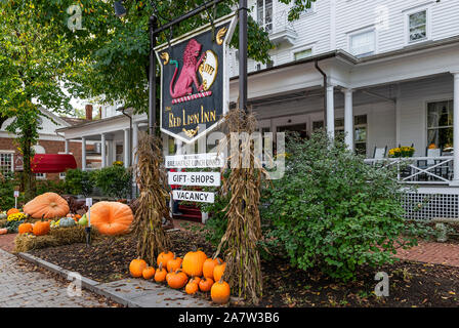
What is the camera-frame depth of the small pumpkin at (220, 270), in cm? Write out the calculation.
Edges: (221, 261), (215, 282)
Physical span parallel to the image plane ~ 25.2 cm
Span in pixels = sqrt((221 - 215)**2 + (282 - 261)**2) = 22 px
Focal length ~ 340 px
Distance = focal length * physical span / span in pixels = 340 * 25.2 / 22 = 389.5 cm
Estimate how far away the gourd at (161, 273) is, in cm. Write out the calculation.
Edges: (162, 262), (157, 282)
Physical span parallel to the image plane ~ 27.0 cm
Span in pixels = sqrt((162 - 157)**2 + (282 - 262)**2) = 21 px
Distance = focal length * physical span / span in pixels = 340 * 27.0 / 21 = 437.1 cm
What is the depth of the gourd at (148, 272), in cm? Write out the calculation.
Edges: (148, 266), (148, 279)
Physical span parallel to the image plane ~ 18.7 cm
Span in pixels = 279 - 266 = 13 px
Distance = focal length * physical span / span in pixels = 340 * 18.7 / 13 = 489.1 cm
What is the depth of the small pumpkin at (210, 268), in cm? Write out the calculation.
Edges: (210, 258), (210, 278)
Physical span parallel to the image plane ~ 25.2 cm
Span in pixels = 278 - 258 = 20 px
Distance = focal length * physical span / span in pixels = 340 * 25.2 / 20 = 428.4 cm
